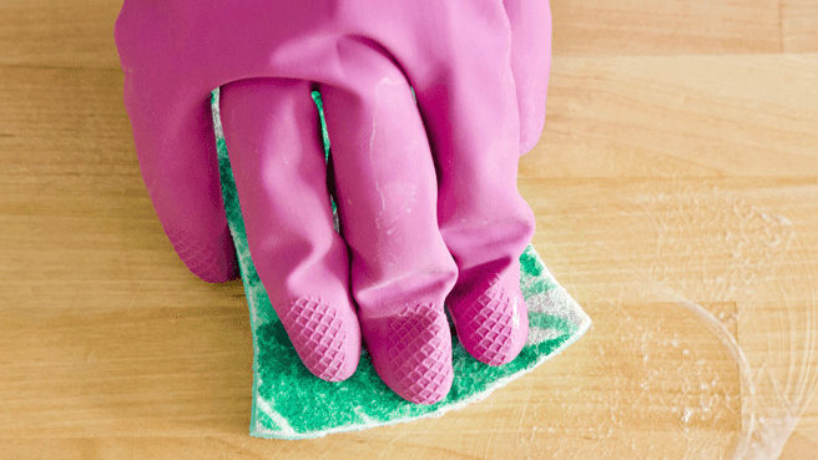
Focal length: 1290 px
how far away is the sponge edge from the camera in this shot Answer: 14.1 inches
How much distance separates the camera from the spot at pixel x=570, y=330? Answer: 14.3 inches
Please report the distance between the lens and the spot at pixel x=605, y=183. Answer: 15.0 inches
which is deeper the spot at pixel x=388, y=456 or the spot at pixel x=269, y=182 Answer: the spot at pixel x=388, y=456
